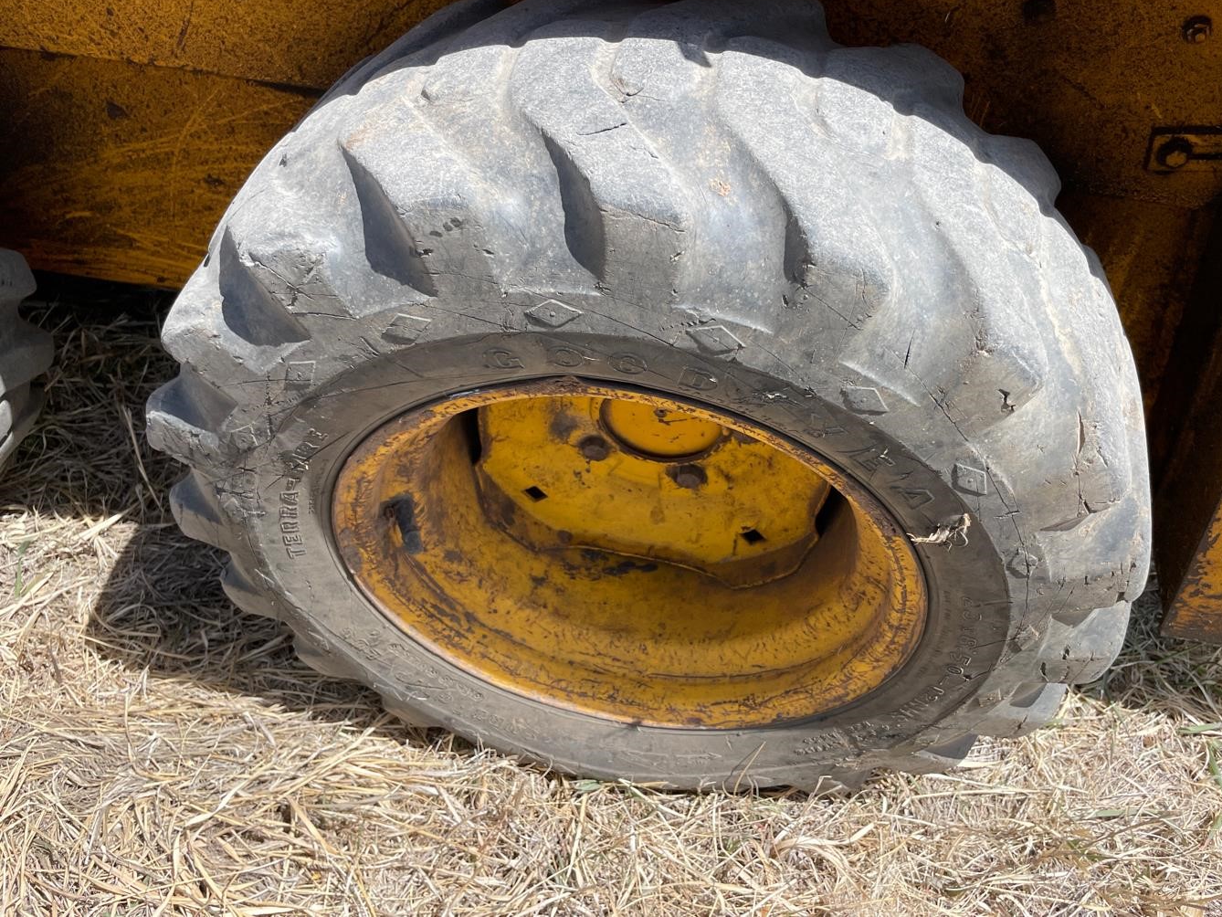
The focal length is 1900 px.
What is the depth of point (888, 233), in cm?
140.9
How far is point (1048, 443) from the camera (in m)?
1.448
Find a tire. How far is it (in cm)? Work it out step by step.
Position in the image: (710, 300)
Edges: (216, 232), (1142, 451)
Apparent span = sqrt((1142 - 216)**2 + (451 - 232)**2) = 952 px
True span ~ 73.0 cm
Distance from the camera = focal length * true span / apparent span = 1900 * 73.0 / 952 = 145.7 cm
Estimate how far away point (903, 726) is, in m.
1.717
